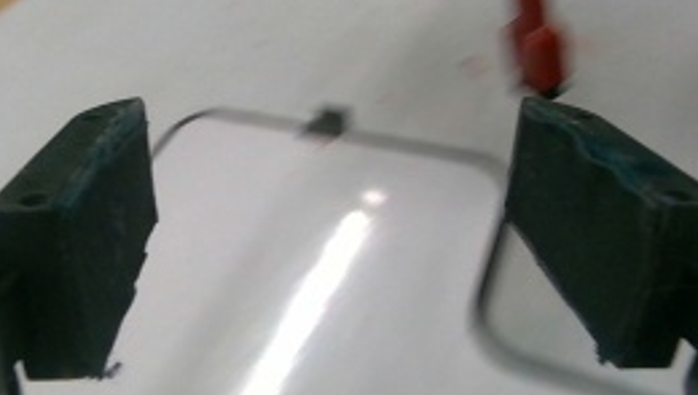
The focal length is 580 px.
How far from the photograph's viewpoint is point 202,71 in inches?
12.59

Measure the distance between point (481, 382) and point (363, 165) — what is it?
103 millimetres

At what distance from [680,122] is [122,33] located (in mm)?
311

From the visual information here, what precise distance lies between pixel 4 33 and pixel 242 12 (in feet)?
0.576

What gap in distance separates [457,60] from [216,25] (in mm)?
152

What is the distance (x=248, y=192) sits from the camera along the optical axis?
0.805 ft

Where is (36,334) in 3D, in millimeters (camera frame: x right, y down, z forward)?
(-42, 19, 76)

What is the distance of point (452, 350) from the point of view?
7.37 inches

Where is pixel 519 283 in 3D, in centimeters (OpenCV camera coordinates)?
(5.7, 2.9, 20.5)

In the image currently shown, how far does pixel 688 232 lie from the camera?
0.254ft

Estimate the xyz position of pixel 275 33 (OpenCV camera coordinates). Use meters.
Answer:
(-0.044, -0.096, 0.336)

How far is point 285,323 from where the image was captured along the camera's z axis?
0.656 ft

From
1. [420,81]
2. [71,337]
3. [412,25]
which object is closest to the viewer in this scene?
[71,337]

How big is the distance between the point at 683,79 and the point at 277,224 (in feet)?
0.618

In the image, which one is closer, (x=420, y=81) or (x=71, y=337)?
(x=71, y=337)

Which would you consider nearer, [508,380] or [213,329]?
[508,380]

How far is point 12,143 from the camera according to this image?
0.295 m

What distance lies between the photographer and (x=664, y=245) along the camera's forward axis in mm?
78

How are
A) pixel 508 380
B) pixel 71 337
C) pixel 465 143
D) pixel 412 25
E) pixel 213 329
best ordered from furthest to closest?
pixel 412 25, pixel 465 143, pixel 213 329, pixel 508 380, pixel 71 337

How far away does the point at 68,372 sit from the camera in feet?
0.259

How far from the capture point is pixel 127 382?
0.627ft

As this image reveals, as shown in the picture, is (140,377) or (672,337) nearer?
(672,337)

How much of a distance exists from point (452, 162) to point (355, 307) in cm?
7.8
